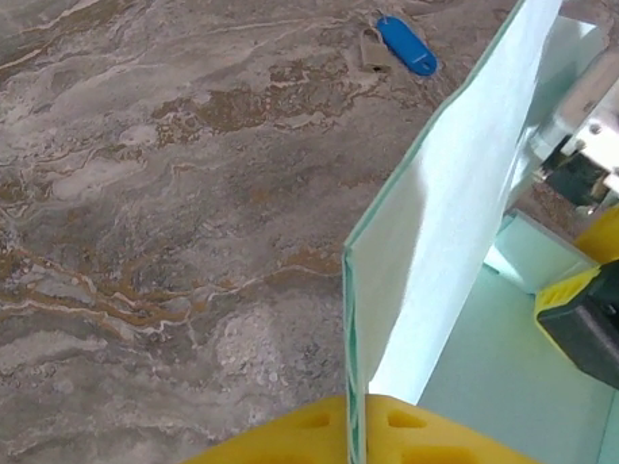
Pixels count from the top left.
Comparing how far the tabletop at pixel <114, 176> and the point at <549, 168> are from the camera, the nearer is the point at <549, 168>.
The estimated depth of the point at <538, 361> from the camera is 10.2 inches.
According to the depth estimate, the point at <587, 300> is 7.4 inches from the camera.
